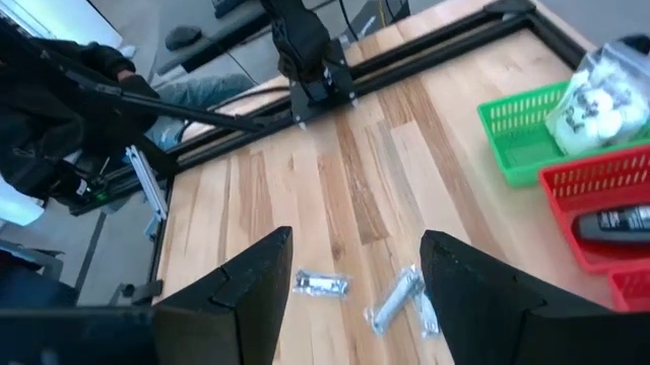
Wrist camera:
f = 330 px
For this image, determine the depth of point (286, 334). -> Depth: 42.0 cm.
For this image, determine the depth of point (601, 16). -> Depth: 48.9 cm.
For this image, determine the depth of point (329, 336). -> Depth: 39.8 cm.
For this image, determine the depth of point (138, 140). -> Depth: 62.2 cm.
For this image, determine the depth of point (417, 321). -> Depth: 36.9 cm.
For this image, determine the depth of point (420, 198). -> Depth: 45.1 cm.
